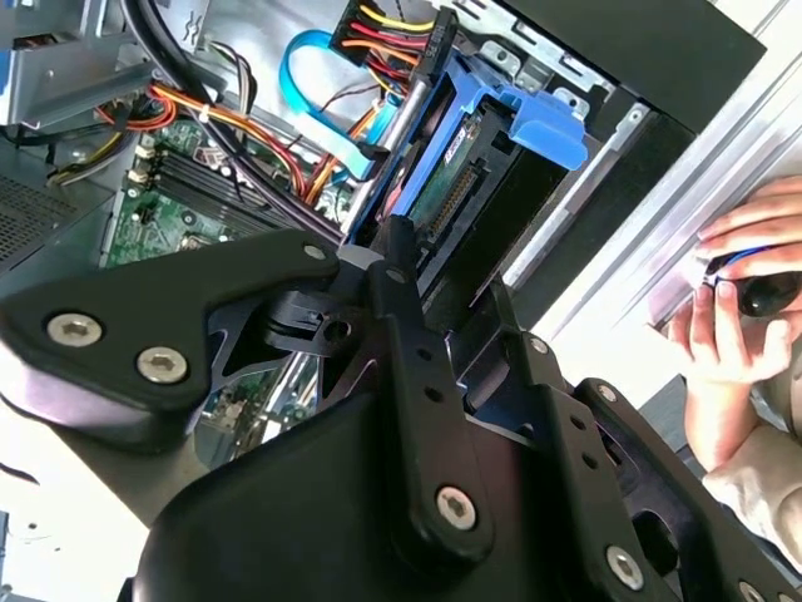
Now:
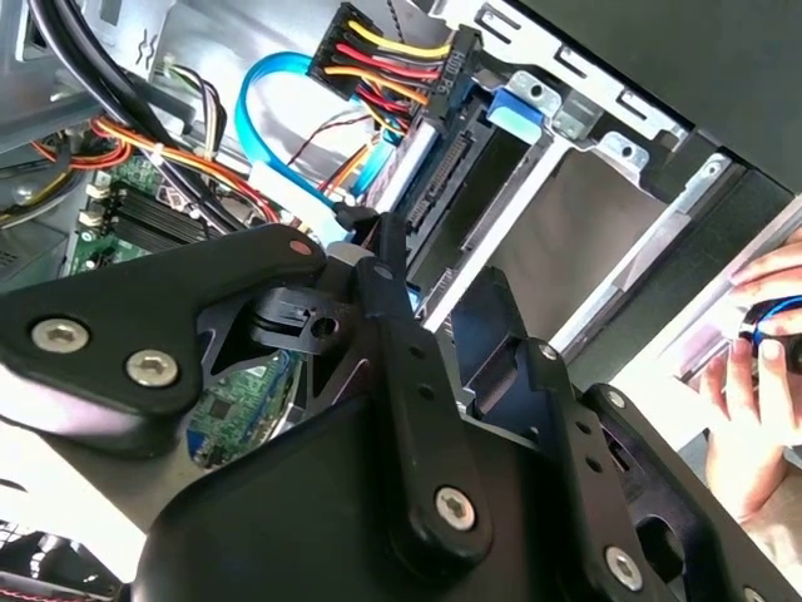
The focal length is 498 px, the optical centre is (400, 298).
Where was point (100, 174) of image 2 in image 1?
[145, 138]
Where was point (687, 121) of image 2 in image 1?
[613, 77]
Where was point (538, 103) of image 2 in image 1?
[503, 65]
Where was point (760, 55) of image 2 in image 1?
[661, 28]
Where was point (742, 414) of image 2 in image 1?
[704, 354]
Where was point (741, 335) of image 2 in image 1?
[704, 283]
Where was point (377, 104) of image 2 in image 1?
[382, 71]
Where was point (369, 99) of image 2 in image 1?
[375, 67]
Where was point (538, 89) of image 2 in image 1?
[502, 55]
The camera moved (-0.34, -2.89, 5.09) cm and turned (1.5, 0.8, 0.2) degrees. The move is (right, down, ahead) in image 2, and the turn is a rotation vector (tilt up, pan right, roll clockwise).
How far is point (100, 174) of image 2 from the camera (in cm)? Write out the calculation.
Same point in image 1: (145, 138)
Lens distortion: small
Without the rotation = (145, 138) rotated by (-1.5, -0.8, -0.2) degrees = (138, 152)
Parallax in x = 138 - 100 = 38 px
Pixels from centre = 138 - 400 = -262 px
Depth = (focal length * move right - pixels from centre * move ahead) / parallax = (498 * (-0.34) - (-262) * 5.09) / 38 = (-169.32 - (-1333.58)) / 38 = 1164.26 / 38 = 30.6 cm
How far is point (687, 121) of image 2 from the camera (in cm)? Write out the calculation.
Same point in image 1: (613, 77)
Lens distortion: small
Without the rotation = (613, 77) rotated by (-1.5, -0.8, -0.2) degrees = (602, 93)
Parallax in x = 602 - 687 = -85 px
Pixels from centre = 602 - 400 = 202 px
Depth = (focal length * move right - pixels from centre * move ahead) / parallax = (498 * (-0.34) - 202 * 5.09) / (-85) = (-169.32 - 1028.18) / (-85) = -1197.5 / (-85) = 14.1 cm
